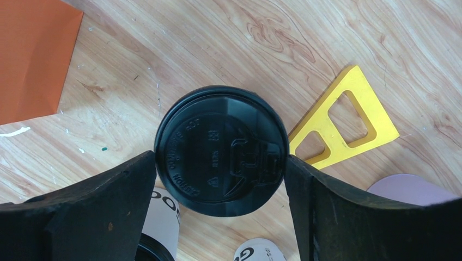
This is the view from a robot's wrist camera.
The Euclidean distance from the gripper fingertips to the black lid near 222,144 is 0.5 inches.
